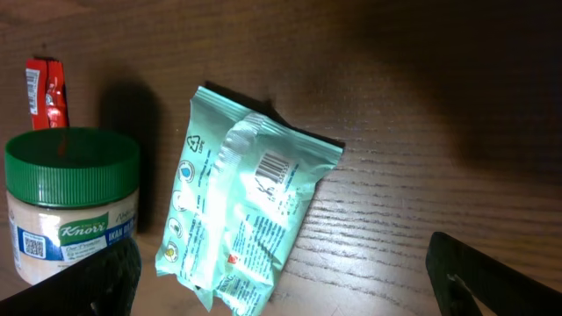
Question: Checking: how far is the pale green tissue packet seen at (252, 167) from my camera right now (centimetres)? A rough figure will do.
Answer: I'd estimate 14 centimetres.

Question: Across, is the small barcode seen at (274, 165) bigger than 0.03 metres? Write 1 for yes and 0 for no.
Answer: 0

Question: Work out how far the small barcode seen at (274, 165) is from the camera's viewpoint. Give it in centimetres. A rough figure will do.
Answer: That's 14 centimetres.

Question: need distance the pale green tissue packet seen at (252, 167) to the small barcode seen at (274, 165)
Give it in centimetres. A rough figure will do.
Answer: Somewhere around 1 centimetre.

